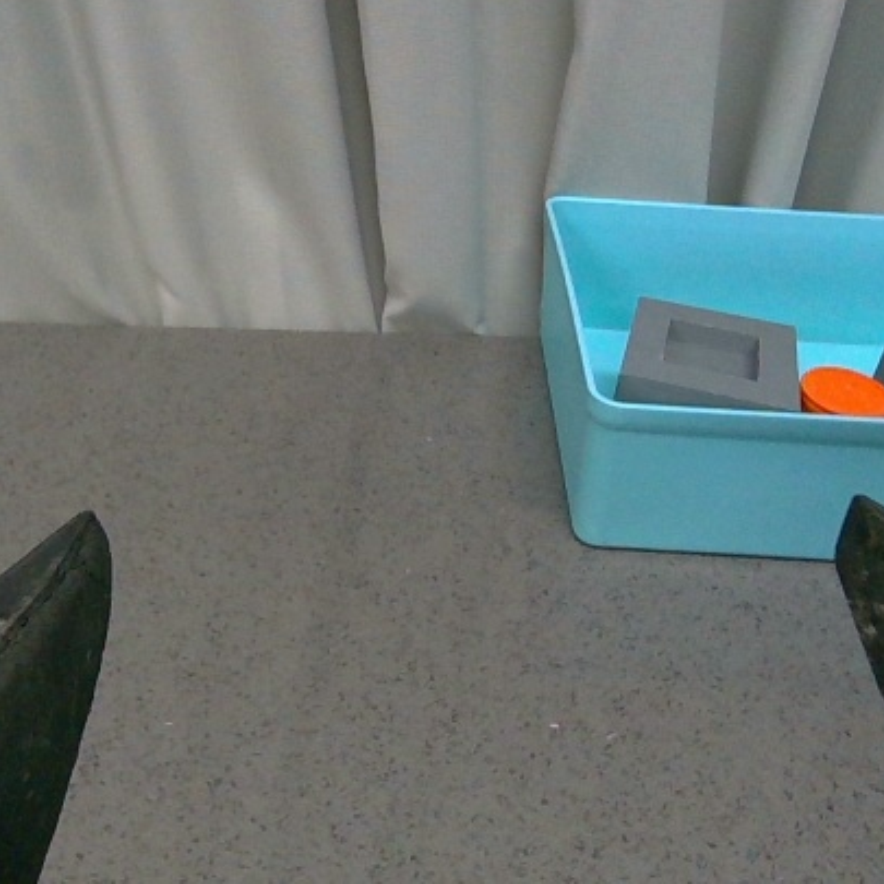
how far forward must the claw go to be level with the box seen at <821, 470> about 25.9 cm
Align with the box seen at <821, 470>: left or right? right
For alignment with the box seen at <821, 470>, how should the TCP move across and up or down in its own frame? right by 20.3 cm / down by 18.2 cm
